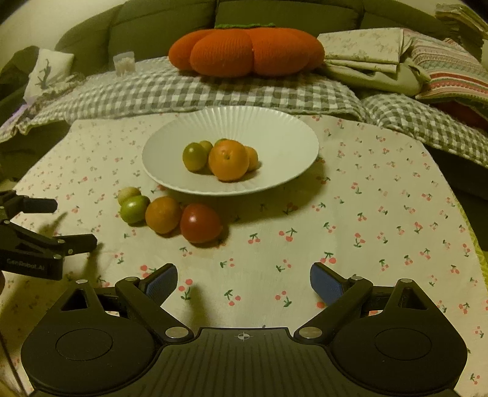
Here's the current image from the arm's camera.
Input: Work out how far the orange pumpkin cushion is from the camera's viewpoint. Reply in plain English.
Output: Depth: 343 millimetres.
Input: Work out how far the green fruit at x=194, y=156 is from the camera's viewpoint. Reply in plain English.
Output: Depth: 240 millimetres.
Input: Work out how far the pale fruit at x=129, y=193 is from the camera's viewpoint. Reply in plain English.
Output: Depth: 225 millimetres.
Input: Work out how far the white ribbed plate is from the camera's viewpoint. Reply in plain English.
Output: Depth: 301 millimetres.
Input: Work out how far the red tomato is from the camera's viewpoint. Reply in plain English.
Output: Depth: 189 millimetres.
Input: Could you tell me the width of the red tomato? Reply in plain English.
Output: I'd say 38 millimetres.
